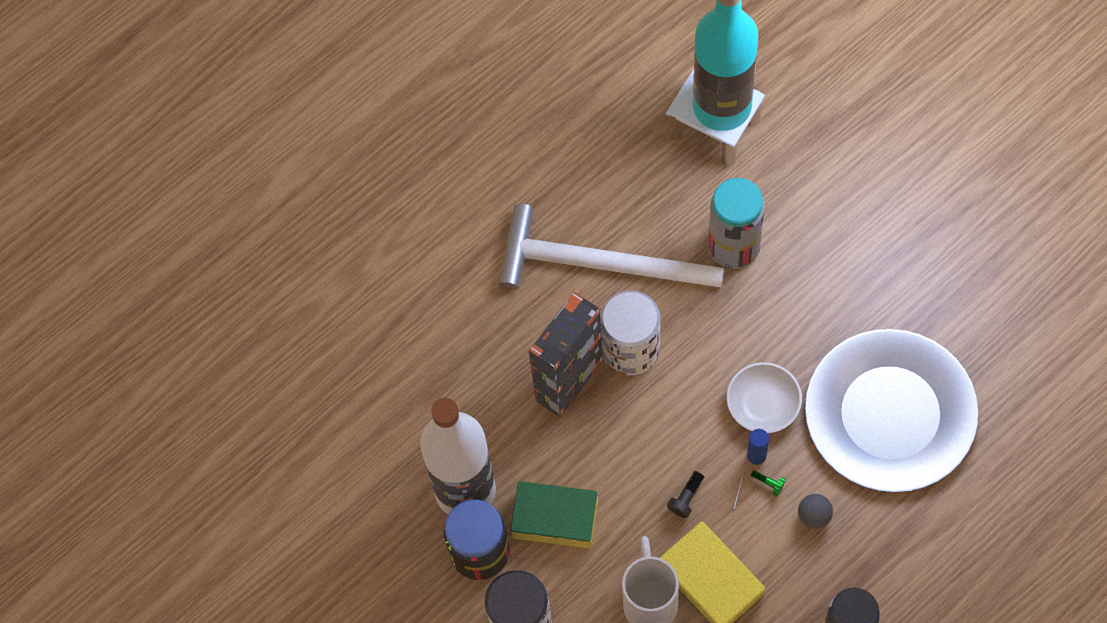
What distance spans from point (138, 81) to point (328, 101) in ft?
0.847

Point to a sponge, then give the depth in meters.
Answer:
(554,515), 2.803 meters

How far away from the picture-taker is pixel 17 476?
2.887 m

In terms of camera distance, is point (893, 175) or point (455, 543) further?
point (893, 175)

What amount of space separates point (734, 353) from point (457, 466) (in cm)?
43.7

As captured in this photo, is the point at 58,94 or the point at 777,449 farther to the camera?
the point at 58,94

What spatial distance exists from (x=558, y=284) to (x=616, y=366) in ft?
0.473

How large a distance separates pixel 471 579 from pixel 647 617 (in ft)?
0.769

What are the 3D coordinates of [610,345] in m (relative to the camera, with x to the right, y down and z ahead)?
(0.069, 0.041, 2.825)

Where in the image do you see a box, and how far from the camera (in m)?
(566, 354), 2.730 m

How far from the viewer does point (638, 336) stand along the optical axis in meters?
2.804

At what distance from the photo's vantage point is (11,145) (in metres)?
3.055

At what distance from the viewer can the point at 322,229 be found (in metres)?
2.993

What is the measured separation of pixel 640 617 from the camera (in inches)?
107.22

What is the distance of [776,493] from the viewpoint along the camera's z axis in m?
2.822

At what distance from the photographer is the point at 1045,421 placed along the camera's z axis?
112.55 inches

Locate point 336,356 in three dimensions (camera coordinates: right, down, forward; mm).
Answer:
(-275, 57, 2928)

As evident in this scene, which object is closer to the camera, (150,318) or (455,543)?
(455,543)

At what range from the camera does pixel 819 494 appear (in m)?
2.805
